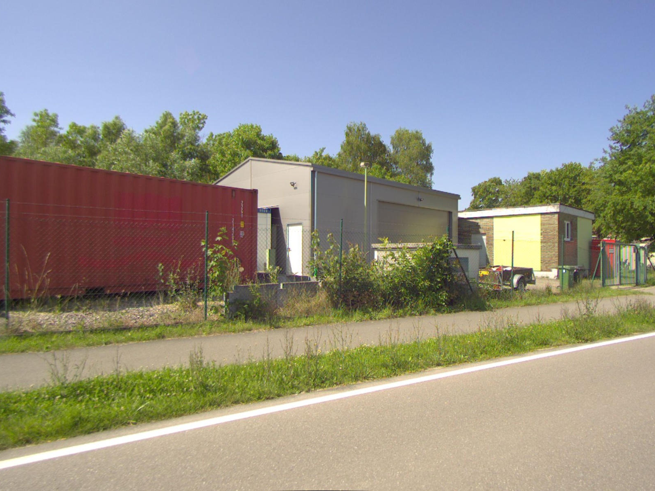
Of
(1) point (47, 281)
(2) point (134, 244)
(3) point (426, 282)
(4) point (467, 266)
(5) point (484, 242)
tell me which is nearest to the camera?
(1) point (47, 281)

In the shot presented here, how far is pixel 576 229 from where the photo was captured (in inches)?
970

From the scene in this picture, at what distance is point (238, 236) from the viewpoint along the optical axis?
10.9 meters

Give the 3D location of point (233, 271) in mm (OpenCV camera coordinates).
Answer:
(-2276, 611, 9722)

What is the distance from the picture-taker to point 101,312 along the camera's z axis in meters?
7.30

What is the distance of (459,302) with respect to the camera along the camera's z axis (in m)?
10.6

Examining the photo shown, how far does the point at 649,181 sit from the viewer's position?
95.4 ft

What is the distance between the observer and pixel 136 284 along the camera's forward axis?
907 cm

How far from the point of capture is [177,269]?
9397 millimetres

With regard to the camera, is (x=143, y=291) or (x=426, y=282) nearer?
(x=143, y=291)

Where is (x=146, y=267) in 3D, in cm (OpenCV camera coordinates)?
(-416, 49, 925)

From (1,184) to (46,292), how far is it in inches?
81.9

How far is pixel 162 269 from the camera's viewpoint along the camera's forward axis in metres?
9.43

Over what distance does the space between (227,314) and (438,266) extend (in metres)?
5.49

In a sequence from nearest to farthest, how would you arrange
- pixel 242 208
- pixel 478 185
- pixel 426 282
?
pixel 426 282 < pixel 242 208 < pixel 478 185

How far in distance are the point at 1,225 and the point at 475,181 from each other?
75.5 m

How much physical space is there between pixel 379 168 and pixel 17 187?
44089 mm

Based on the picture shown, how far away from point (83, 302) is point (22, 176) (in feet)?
8.42

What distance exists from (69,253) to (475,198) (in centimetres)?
7361

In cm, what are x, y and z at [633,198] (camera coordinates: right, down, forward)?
(2169, -322, 2880)

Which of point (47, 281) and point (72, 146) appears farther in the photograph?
point (72, 146)

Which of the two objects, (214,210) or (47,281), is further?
(214,210)

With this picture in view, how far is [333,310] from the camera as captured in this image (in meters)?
8.62
